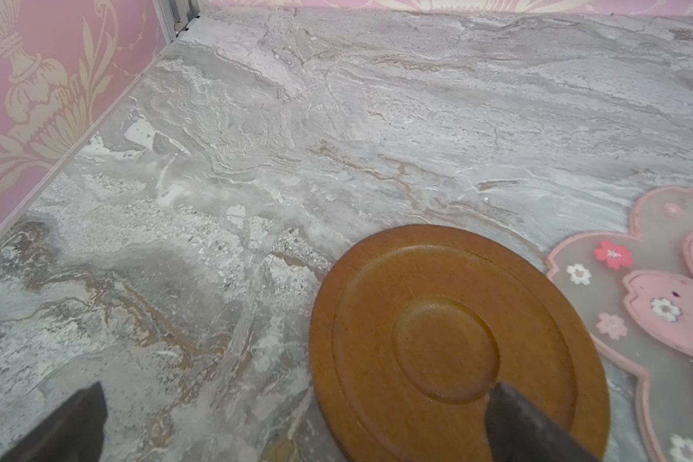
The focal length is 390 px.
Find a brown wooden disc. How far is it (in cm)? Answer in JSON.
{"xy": [436, 317], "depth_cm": 16.6}
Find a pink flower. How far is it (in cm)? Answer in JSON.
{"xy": [615, 254], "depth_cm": 18.4}
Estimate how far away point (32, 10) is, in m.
0.308
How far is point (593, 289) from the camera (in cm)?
17.5
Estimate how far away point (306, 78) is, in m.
0.313
